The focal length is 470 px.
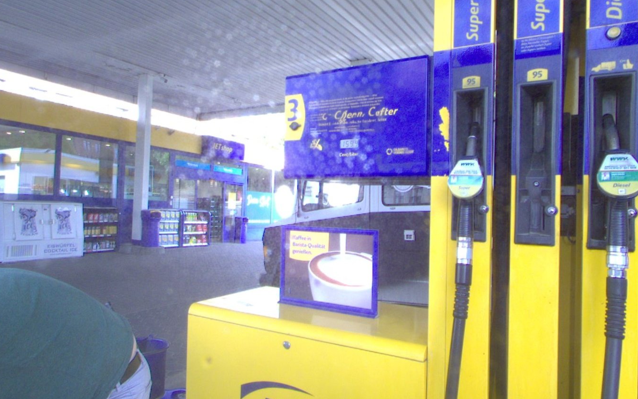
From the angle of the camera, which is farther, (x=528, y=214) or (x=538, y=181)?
(x=528, y=214)

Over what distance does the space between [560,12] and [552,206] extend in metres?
0.45

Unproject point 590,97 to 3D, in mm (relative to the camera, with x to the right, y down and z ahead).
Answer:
(628, -226, 1128)

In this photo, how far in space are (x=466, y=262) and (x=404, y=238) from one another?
0.68m

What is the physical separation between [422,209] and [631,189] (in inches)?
19.0

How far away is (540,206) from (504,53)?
415mm

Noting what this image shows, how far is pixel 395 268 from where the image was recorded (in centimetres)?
556

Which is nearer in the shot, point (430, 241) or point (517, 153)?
point (517, 153)

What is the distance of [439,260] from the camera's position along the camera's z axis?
208 inches

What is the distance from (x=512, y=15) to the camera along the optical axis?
137cm

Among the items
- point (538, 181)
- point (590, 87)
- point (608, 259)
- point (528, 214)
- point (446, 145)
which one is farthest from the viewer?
point (608, 259)

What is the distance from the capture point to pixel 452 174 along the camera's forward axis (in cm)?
120

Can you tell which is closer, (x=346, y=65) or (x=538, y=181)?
(x=538, y=181)

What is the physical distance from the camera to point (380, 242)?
566 centimetres

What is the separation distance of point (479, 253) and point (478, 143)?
4014 mm

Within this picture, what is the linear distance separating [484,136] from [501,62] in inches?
11.8

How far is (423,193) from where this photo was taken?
1.42 metres

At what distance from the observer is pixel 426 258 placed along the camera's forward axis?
531 cm

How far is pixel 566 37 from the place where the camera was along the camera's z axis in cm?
130

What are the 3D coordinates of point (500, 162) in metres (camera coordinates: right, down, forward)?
(0.51, -0.10, 1.35)

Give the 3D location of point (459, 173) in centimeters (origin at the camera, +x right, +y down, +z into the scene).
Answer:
(35, -6, 119)

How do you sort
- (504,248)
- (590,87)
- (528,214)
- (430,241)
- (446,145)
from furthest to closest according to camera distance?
(430,241) → (504,248) → (446,145) → (528,214) → (590,87)

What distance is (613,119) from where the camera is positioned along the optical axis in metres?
1.52
